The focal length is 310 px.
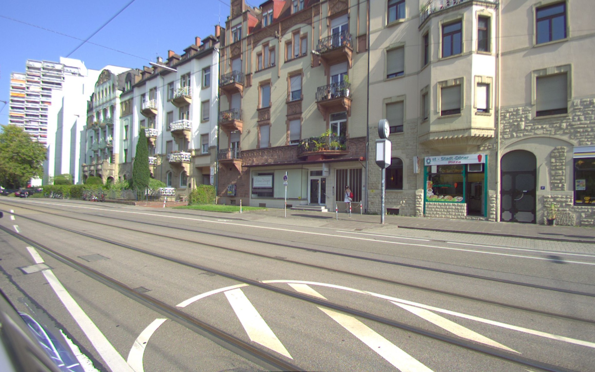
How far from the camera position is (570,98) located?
14.3m

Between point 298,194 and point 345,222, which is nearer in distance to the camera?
point 345,222

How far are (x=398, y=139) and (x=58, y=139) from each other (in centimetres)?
8682

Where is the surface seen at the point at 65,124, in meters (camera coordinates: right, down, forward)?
(-48.88, -12.69, 66.57)

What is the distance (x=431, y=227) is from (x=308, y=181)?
38.7 ft

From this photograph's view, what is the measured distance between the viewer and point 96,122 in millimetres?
51376

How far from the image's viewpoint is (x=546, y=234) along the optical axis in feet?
39.1

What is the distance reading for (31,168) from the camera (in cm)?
6273

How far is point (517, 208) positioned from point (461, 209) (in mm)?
2494

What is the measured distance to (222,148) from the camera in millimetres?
30715

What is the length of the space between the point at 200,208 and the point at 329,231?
14.5 meters

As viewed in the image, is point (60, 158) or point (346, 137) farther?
point (60, 158)

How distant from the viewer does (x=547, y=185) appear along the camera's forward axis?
14.6 m

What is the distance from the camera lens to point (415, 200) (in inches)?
727

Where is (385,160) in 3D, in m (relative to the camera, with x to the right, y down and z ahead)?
(4.55, -1.16, 15.15)

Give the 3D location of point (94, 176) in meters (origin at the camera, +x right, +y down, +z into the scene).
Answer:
(-30.79, -1.32, 47.86)

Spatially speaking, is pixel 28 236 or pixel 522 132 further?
pixel 522 132

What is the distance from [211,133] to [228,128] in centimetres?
249

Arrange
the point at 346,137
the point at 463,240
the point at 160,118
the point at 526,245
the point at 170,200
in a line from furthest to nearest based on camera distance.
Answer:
the point at 160,118, the point at 170,200, the point at 346,137, the point at 463,240, the point at 526,245

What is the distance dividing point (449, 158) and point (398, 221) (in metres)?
4.63

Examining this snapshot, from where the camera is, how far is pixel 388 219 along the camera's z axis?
17381 mm

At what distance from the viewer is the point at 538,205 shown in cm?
1490

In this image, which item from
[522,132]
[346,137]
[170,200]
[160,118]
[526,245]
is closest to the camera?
[526,245]
